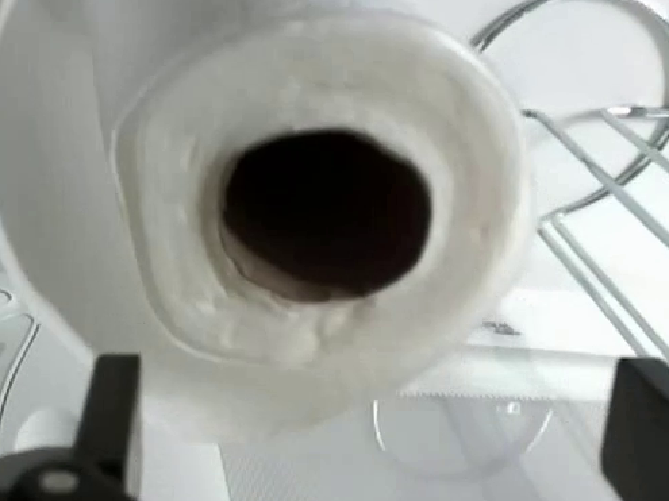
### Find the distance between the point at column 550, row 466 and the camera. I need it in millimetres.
435 mm, roughly.

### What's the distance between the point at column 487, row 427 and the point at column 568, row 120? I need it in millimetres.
Close to 178 mm.

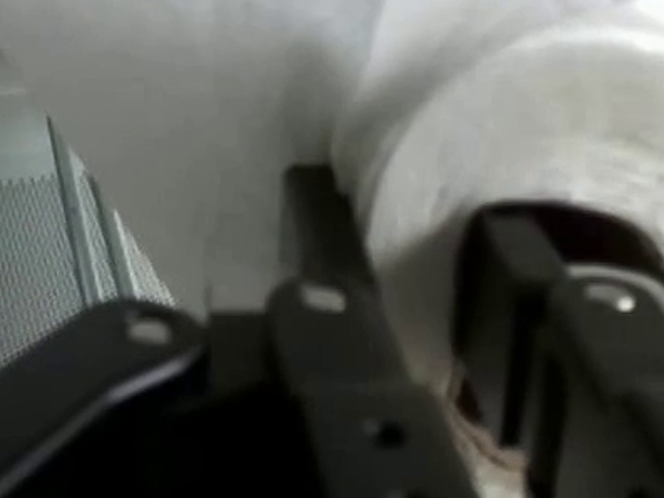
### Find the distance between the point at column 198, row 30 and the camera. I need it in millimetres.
176 mm, roughly.

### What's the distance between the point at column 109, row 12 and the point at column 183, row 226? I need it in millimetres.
Close to 36 mm.

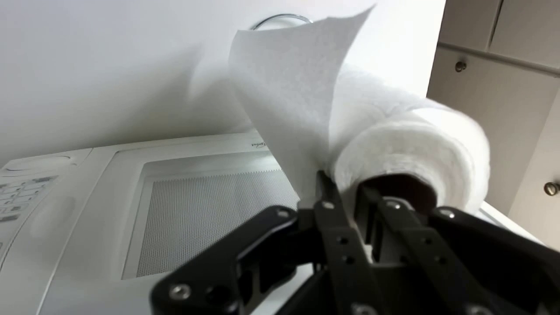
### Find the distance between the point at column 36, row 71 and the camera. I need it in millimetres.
372 mm, roughly.

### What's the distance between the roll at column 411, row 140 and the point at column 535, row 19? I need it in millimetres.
Close to 778 mm.

